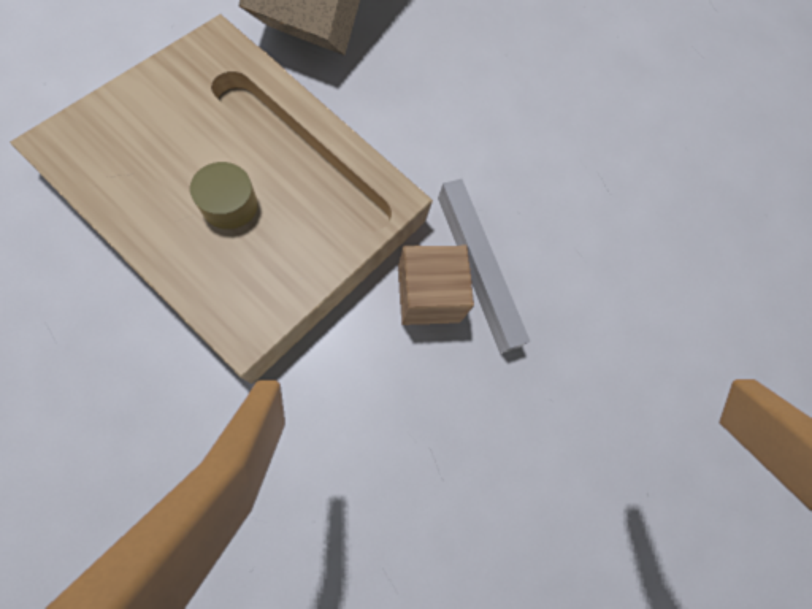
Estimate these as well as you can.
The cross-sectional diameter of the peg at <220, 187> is 2.1 cm.
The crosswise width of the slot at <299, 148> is 1.6 cm.
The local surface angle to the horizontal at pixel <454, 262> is 0°.
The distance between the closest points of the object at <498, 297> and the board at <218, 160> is 0.9 cm.
